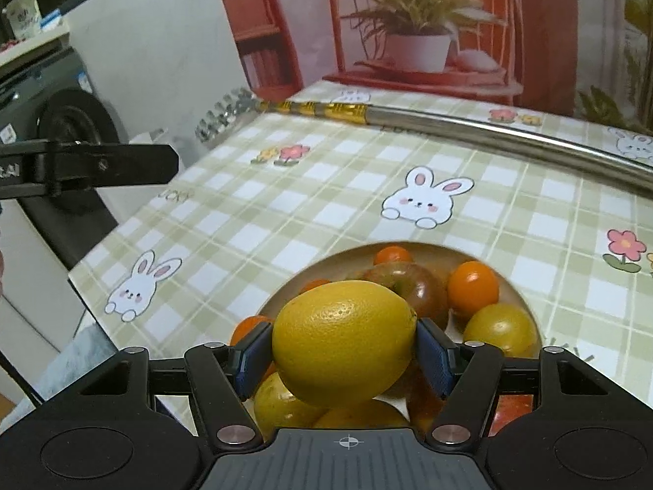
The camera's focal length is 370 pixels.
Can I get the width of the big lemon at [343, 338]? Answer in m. 0.054 m
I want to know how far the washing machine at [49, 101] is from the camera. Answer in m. 0.902 m
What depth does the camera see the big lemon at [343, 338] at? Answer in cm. 12.2 cm
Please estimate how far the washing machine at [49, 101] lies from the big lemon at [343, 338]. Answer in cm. 141.1 cm
